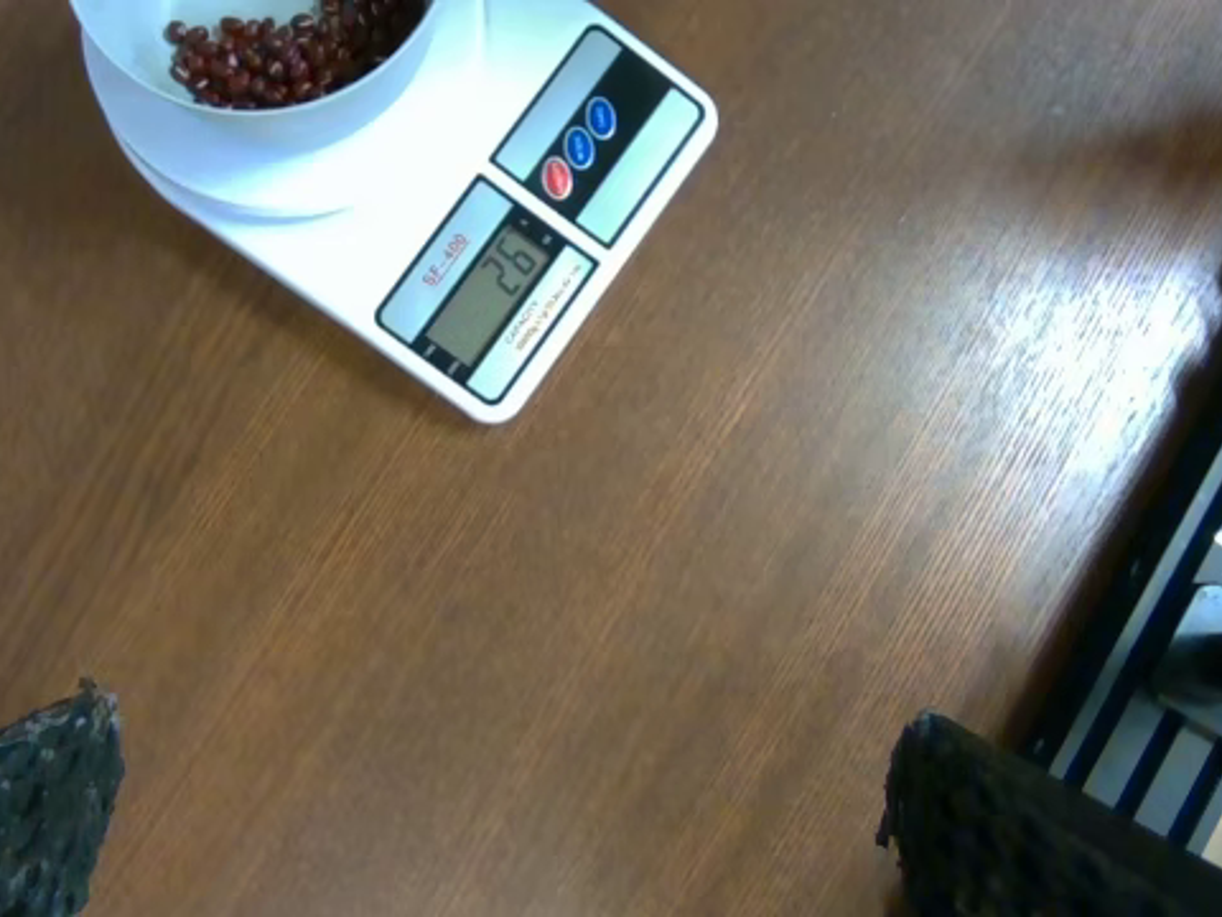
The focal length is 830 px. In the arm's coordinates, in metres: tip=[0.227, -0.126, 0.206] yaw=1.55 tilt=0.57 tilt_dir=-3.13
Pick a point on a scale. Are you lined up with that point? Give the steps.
Scale: pixel (451, 227)
Going straight down, the gripper lands at: (527, 617)
Error right in the image ~ -0.028 m
Error up in the image ~ 0.142 m
Image right, in the arm's axes = (cos(yaw), sin(yaw)) = (cos(1.55), sin(1.55)) = (0.021, 1.000)
Image up, in the arm's axes = (-sin(yaw), cos(yaw)) = (-1.000, 0.021)
Move = error right * image right + error up * image up = -0.028 * (0.021, 1.000) + 0.142 * (-1.000, 0.021) = (-0.143, -0.025) m
New position = tip + move = (0.227, -0.126) + (-0.143, -0.025) = (0.084, -0.151) m
Distance to move = sqrt((-0.143)**2 + (-0.025)**2) = 0.145 m
Lined up (within 0.02 m)? 0.145 >= 0.02, so no
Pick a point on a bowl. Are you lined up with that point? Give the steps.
Bowl: pixel (327, 113)
Going straight down, the gripper lands at: (527, 617)
Error right in the image ~ -0.061 m
Error up in the image ~ 0.156 m
Image right, in the arm's axes = (cos(yaw), sin(yaw)) = (cos(1.55), sin(1.55)) = (0.021, 1.000)
Image up, in the arm's axes = (-sin(yaw), cos(yaw)) = (-1.000, 0.021)
Move = error right * image right + error up * image up = -0.061 * (0.021, 1.000) + 0.156 * (-1.000, 0.021) = (-0.157, -0.058) m
New position = tip + move = (0.227, -0.126) + (-0.157, -0.058) = (0.070, -0.184) m
Distance to move = sqrt((-0.157)**2 + (-0.058)**2) = 0.167 m
Lined up (within 0.02 m)? 0.167 >= 0.02, so no
